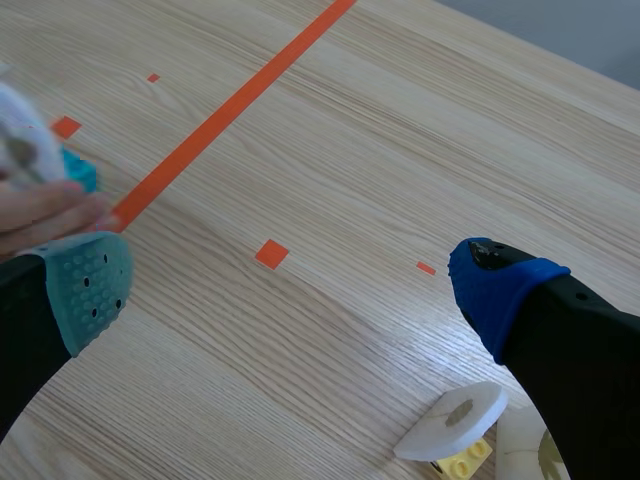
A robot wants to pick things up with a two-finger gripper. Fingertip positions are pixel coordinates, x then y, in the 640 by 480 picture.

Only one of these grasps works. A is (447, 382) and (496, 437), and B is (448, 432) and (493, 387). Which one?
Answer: A

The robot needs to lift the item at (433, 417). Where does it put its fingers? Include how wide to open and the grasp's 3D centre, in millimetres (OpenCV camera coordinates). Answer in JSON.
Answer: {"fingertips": [[446, 374], [475, 473]], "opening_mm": 49, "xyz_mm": [72, 98, 208]}

